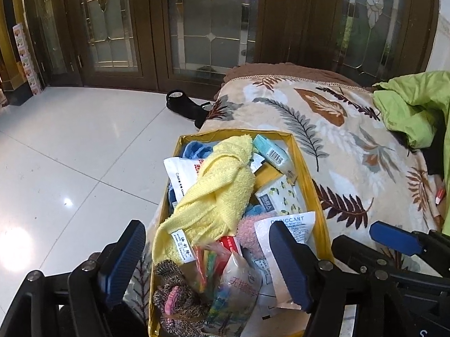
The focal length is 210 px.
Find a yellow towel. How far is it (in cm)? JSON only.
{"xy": [208, 213], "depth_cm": 20.5}
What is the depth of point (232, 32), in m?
0.955
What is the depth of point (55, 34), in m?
1.252
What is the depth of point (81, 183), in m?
0.834
